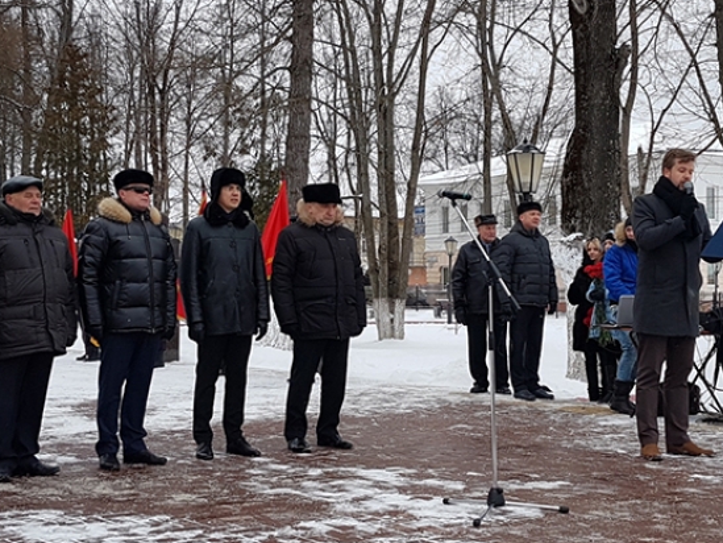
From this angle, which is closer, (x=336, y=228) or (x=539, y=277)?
(x=336, y=228)

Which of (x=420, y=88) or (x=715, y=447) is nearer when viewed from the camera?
(x=715, y=447)

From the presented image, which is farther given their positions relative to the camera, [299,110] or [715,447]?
[299,110]

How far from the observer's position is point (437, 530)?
532cm

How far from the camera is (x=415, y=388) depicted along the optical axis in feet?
42.1

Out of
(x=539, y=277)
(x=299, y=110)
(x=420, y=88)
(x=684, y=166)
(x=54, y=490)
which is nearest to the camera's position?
(x=54, y=490)

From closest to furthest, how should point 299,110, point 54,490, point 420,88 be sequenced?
point 54,490
point 299,110
point 420,88

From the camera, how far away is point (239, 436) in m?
7.78

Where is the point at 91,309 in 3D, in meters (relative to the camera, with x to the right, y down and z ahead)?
(-1.72, 0.24, 7.08)

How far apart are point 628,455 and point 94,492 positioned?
3.68 m

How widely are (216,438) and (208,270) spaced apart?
1.72 m

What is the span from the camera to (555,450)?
8026 mm

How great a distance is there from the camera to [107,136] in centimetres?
3520

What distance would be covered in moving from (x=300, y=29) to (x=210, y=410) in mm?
12369

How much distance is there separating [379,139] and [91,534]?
20516 millimetres

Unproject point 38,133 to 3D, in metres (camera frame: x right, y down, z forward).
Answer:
(-7.71, -3.29, 26.58)

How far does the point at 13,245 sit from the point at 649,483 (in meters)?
4.13

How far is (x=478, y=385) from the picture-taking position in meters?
12.1

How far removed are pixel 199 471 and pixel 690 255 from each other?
3.65 m

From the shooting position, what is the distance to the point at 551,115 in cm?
4101

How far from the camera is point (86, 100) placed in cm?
3417

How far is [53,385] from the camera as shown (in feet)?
41.4

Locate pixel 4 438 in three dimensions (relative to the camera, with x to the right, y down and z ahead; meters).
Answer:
(-2.18, 1.02, 6.81)
